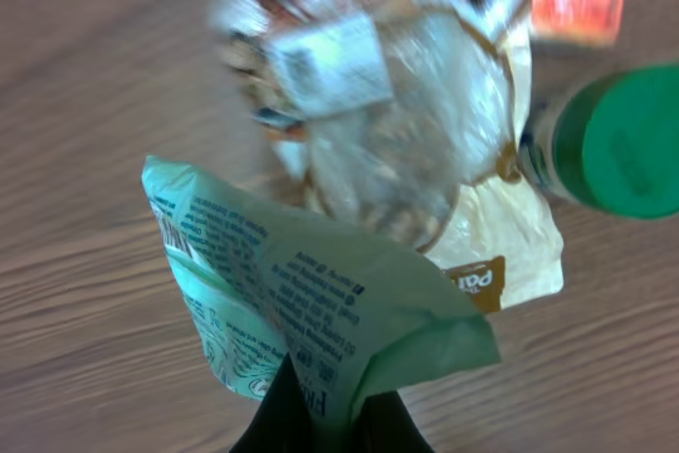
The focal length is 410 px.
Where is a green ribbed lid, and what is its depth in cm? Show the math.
Pixel: (646, 126)
Endpoints: (645, 68), (645, 218)
Apparent size = 218 - 68 = 150 px
Physical size ≈ 6.2 cm
Distance from the camera = focal length * physical size / apparent size = 410 * 6.2 / 150 = 16.9 cm
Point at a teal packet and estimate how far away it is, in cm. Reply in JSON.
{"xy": [303, 288], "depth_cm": 7.8}
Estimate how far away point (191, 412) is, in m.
0.288
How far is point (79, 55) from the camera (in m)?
0.232
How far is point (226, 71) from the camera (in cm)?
23.7
